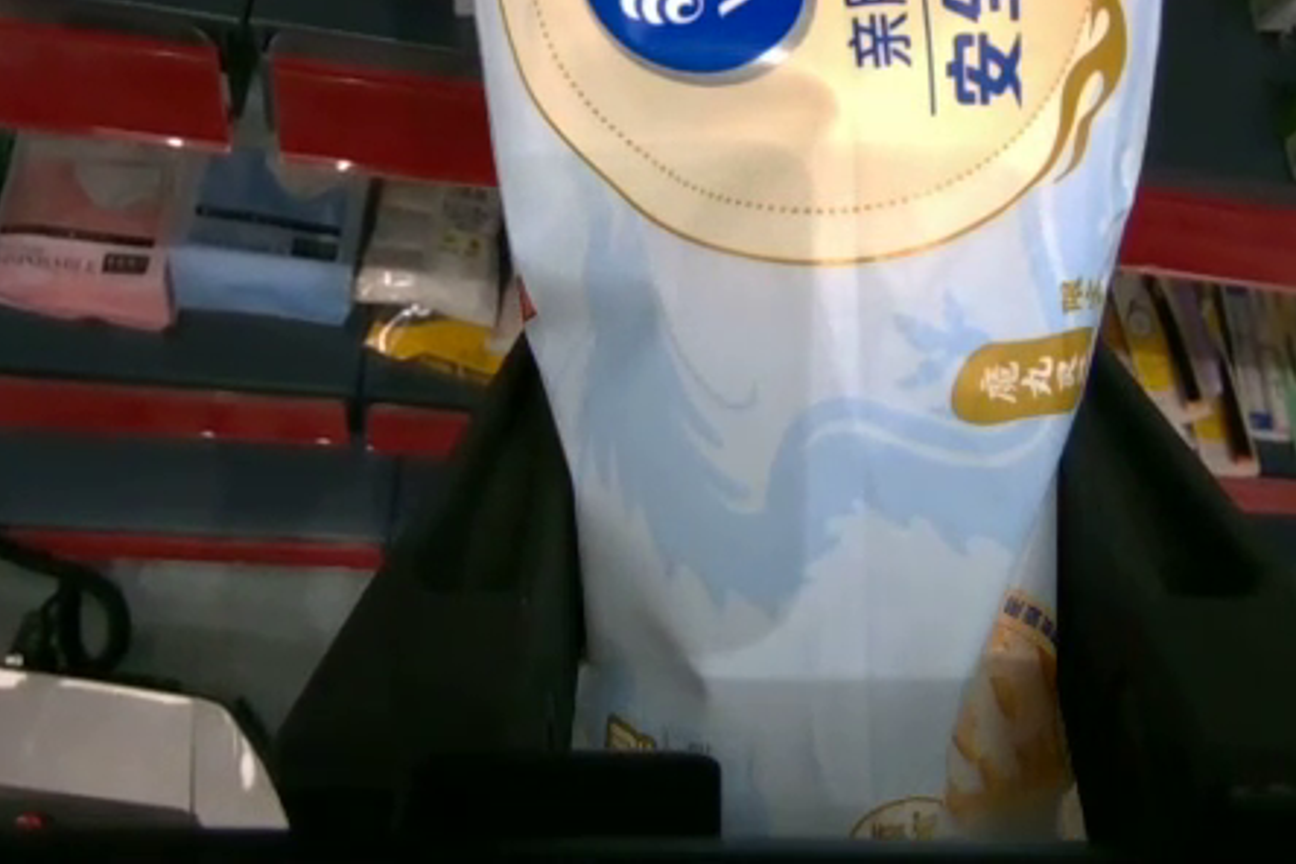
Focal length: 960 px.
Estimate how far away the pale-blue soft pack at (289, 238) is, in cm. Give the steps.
Physical span ≈ 11.3 cm
Edge pixels: (188, 224), (356, 248)
Span in the image = √((356 − 188)² + (248 − 224)²) = 170 px
Depth = focal length × physical span ÷ span in the image = 960 × 11.3 ÷ 170 = 63.8 cm
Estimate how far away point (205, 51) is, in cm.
31.1
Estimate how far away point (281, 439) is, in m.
0.71
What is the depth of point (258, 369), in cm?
68.9
